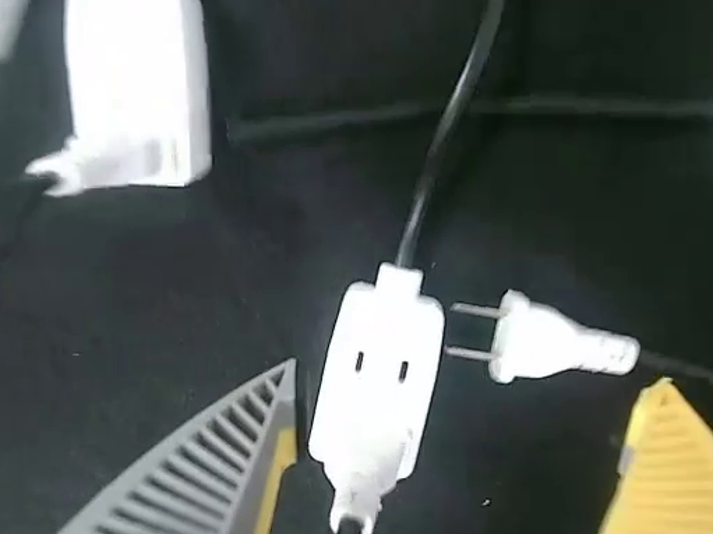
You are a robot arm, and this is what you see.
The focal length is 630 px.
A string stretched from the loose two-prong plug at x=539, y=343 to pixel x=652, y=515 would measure 3.4 inches.
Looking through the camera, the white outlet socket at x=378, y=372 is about 6.4 inches away.
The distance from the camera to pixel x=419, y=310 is 6.5 inches.
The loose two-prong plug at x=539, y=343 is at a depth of 6.9 inches.
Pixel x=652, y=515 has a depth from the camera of 3.5 inches.
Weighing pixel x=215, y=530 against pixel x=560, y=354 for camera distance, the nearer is pixel x=215, y=530.
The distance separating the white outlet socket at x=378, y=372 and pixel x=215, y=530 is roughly 3.2 inches.
